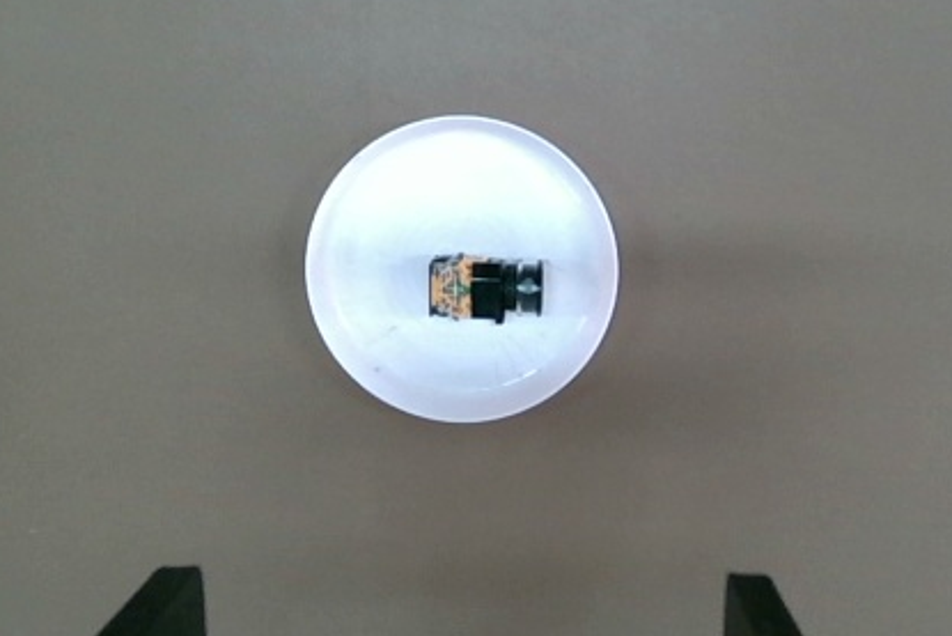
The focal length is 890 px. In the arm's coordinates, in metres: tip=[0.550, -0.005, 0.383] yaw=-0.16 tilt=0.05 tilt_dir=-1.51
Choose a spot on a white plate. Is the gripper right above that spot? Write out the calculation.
White plate: at (450, 182)
Going straight down, the gripper lands at: (499, 272)
Error right in the image ~ -0.029 m
Error up in the image ~ 0.051 m
Image right, in the arm's axes = (cos(yaw), sin(yaw)) = (cos(-0.16), sin(-0.16)) = (0.987, -0.159)
Image up, in the arm's axes = (-sin(yaw), cos(yaw)) = (0.159, 0.987)
Move = error right * image right + error up * image up = -0.029 * (0.987, -0.159) + 0.051 * (0.159, 0.987) = (-0.021, 0.055) m
Target = tip + move = (0.550, -0.005) + (-0.021, 0.055) = (0.529, 0.050) m
Distance to move = sqrt((-0.021)**2 + 0.055**2) = 0.059 m
Lined up (within 0.02 m)? 0.059 >= 0.02, so no
